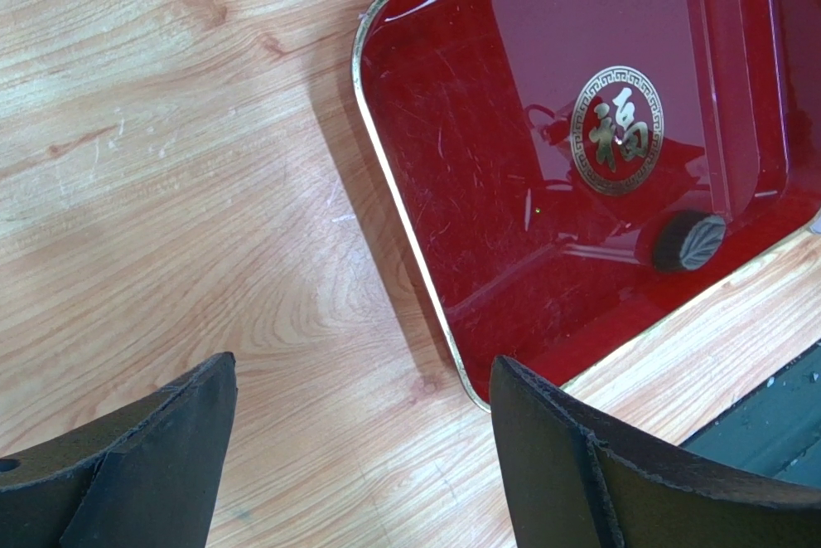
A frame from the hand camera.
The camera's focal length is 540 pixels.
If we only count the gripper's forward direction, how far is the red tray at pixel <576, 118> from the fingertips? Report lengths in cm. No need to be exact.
13 centimetres
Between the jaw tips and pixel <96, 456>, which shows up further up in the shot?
the jaw tips
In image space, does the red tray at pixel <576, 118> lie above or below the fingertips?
above
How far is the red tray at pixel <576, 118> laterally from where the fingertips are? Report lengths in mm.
90 millimetres right
